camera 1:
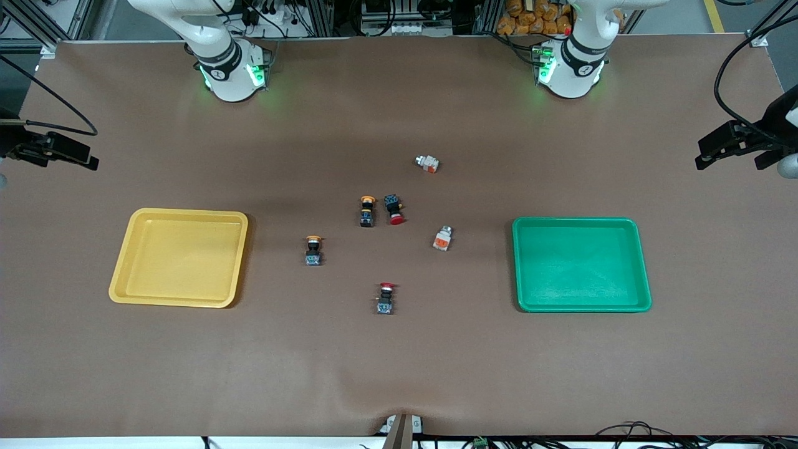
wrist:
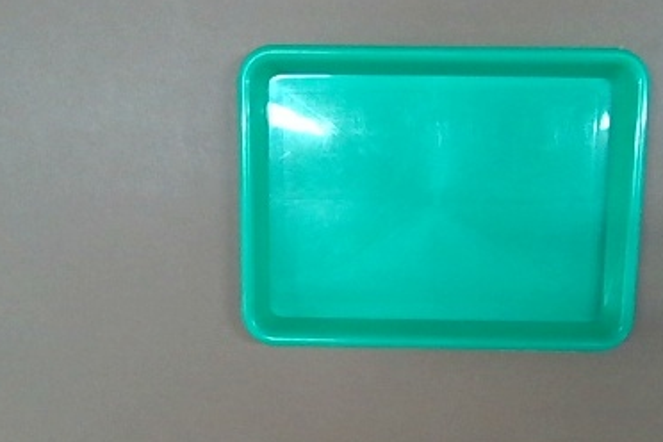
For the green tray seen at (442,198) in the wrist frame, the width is 33.8 centimeters.
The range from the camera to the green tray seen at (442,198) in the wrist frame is 60.3 centimeters.
